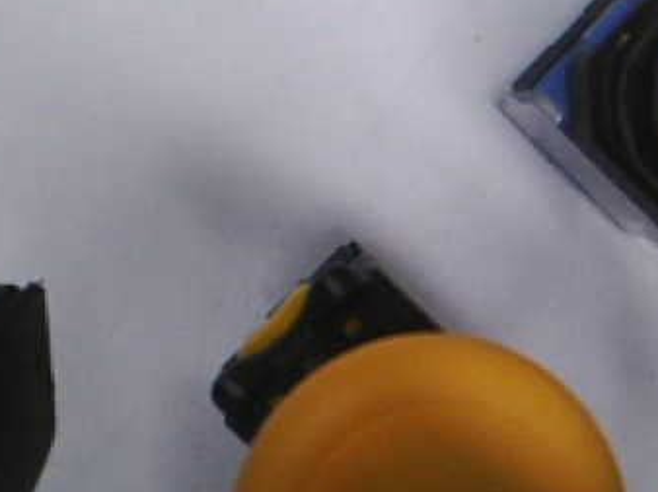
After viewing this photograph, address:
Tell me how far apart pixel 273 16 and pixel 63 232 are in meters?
0.050

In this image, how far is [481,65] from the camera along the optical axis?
16.4 centimetres

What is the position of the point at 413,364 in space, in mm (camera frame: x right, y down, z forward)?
(8, 11, 93)

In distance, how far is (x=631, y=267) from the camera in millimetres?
170

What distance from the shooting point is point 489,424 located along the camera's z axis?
92mm

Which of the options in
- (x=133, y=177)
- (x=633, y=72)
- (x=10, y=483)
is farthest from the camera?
(x=133, y=177)

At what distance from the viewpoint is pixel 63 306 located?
0.164 m

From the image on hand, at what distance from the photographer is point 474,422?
92 millimetres

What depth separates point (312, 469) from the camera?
0.093 metres

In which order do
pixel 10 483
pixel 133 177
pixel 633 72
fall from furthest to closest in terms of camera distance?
pixel 133 177 → pixel 633 72 → pixel 10 483

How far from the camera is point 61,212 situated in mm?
162

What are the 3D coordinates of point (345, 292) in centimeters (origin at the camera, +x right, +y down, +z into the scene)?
(0.2, 0.6, 13.1)

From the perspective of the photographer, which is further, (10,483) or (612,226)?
(612,226)

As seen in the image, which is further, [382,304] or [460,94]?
[460,94]

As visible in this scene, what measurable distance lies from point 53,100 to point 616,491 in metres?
0.109

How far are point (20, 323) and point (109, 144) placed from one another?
69 mm

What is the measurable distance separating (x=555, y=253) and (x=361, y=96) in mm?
44

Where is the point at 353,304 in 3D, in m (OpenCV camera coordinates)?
(0.003, 0.008, 0.131)

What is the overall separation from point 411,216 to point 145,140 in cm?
4.7

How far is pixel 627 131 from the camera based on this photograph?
12.6cm

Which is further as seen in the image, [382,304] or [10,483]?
[382,304]

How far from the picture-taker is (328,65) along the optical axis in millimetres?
163

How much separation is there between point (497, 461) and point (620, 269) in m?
0.087
